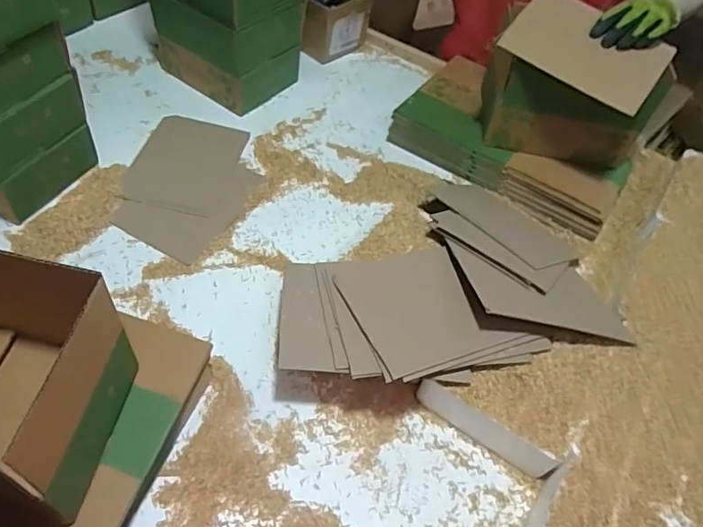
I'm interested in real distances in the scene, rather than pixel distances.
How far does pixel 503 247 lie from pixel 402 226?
154mm

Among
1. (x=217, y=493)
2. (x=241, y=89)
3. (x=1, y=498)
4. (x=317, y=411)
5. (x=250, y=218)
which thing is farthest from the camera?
(x=241, y=89)

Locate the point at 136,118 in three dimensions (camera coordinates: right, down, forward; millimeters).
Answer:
(-425, -286, 1008)

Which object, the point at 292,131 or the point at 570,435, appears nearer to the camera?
the point at 570,435

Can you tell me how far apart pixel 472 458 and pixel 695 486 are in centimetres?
24.5

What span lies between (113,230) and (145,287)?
0.418ft

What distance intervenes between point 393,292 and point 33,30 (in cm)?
60.1

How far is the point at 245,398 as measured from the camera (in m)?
0.694

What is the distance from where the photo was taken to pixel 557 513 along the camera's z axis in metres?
0.591

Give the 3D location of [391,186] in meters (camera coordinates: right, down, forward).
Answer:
(0.071, -0.142, 0.983)

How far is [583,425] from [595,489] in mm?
77

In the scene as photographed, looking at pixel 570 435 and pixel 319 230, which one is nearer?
pixel 570 435

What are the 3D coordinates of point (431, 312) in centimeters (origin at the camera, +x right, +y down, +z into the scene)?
(10.5, 6.5, 70.7)

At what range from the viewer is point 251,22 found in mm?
955

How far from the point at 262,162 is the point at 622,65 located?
0.614 m

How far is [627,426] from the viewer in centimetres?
67.5

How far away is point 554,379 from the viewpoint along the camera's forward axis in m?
0.698

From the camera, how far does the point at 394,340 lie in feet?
2.244

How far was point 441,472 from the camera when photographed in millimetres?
676

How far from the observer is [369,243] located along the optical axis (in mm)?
807

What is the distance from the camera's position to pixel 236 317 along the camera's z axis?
0.777 metres

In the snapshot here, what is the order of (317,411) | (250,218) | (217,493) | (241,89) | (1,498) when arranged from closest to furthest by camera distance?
(1,498)
(217,493)
(317,411)
(250,218)
(241,89)

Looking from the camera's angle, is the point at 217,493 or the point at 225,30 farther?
the point at 225,30
